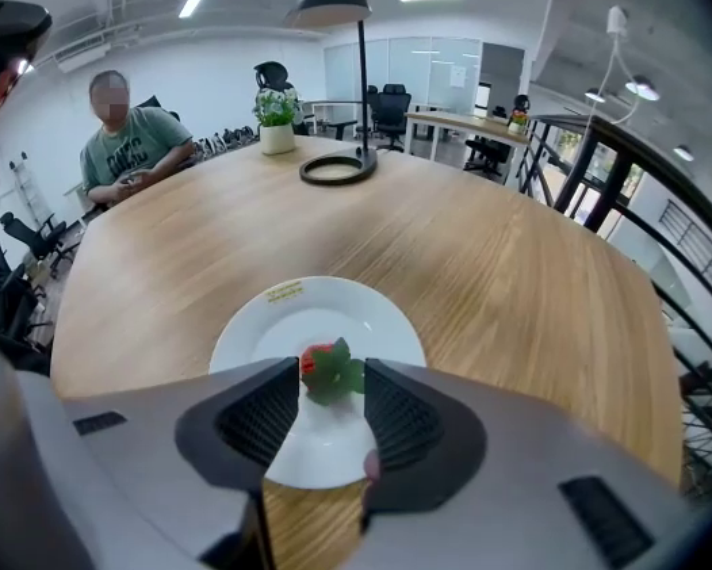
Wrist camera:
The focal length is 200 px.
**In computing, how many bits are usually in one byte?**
Eight bits

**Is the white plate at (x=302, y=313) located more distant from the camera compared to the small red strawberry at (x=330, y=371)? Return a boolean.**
True

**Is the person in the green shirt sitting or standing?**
Sitting

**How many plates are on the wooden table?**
There is one plate on the table.

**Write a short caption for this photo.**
A gripper reaches toward a red item with green leaves on a white plate in an office.

